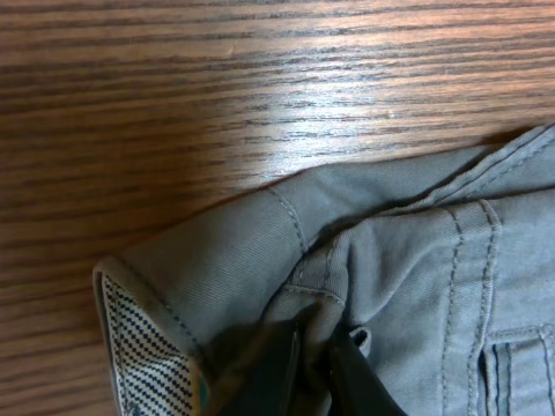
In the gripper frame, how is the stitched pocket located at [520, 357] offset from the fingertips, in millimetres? 65 millimetres to the right; 21 millimetres down; 14 millimetres forward
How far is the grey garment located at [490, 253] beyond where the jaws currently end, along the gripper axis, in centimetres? 2.0 centimetres
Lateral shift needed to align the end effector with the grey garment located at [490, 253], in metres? 0.051 metres to the right
